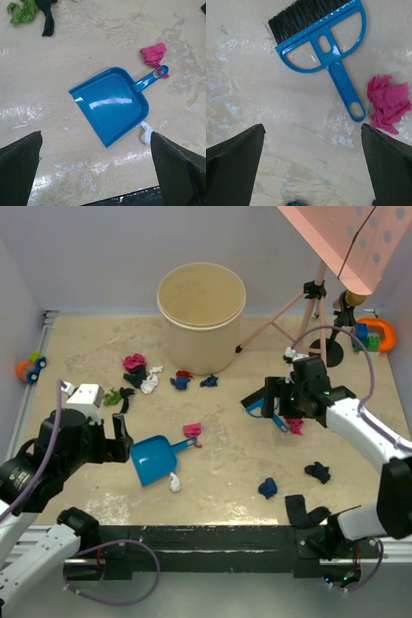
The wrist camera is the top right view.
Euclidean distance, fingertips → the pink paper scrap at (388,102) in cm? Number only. 9.2
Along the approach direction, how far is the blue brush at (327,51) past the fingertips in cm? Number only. 11.1
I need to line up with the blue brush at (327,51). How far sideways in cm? right 1.9
